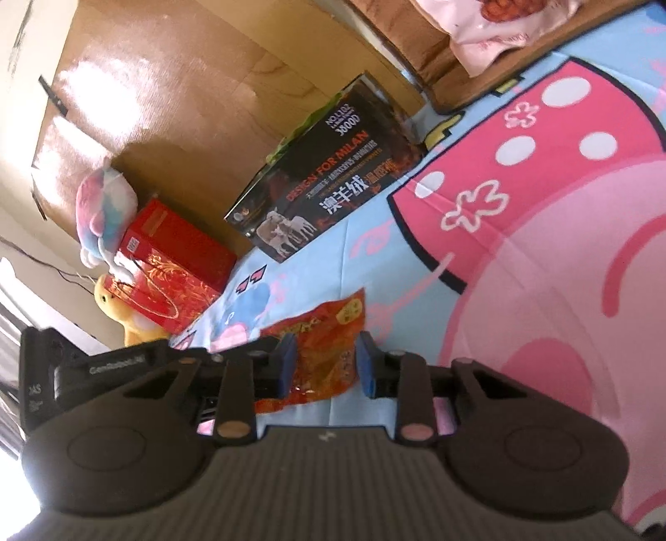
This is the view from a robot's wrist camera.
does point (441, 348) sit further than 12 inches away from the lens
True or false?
false
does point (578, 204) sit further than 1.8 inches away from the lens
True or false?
true
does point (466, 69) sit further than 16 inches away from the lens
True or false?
false
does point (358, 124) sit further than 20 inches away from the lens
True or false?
false
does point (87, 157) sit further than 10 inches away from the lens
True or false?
true
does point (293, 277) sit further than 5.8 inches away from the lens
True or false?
true
